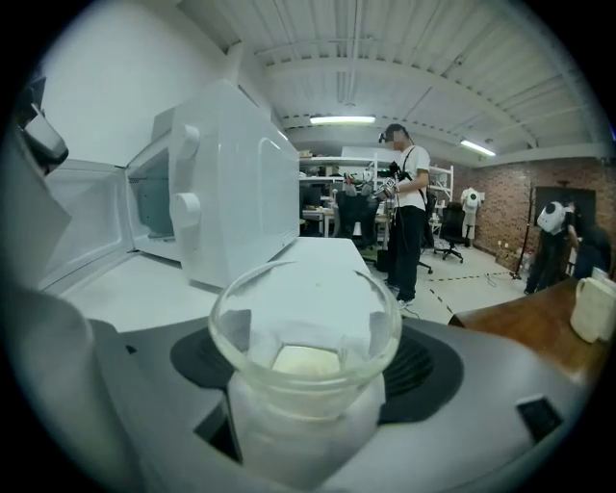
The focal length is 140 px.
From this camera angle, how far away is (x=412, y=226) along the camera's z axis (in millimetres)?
1023

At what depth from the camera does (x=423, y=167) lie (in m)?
0.89

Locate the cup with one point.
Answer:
(304, 317)

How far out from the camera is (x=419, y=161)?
90.7cm

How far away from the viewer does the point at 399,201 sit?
3.510ft

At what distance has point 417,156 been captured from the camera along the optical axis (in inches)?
35.96
